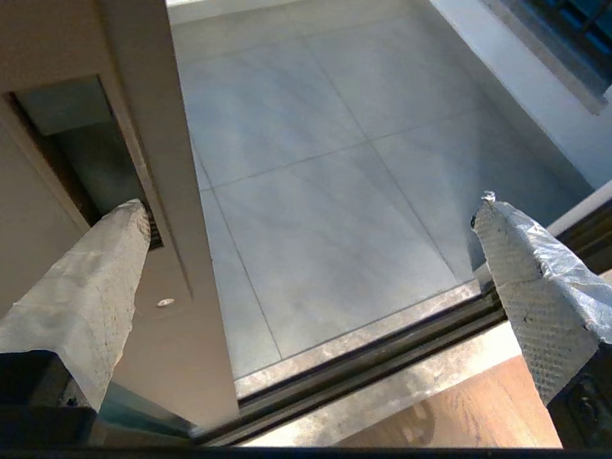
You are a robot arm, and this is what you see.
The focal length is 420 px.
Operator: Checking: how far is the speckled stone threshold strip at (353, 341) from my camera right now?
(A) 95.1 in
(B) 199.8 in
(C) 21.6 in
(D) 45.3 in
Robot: (D)
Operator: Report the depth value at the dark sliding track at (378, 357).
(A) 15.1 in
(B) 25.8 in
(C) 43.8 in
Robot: (C)
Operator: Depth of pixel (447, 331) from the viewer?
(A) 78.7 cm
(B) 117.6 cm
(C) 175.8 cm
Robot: (B)
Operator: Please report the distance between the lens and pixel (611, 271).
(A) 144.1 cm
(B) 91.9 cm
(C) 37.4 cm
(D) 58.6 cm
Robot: (B)
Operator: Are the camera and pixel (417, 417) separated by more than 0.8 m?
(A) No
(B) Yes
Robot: (B)
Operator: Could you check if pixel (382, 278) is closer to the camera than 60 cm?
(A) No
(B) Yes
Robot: (A)
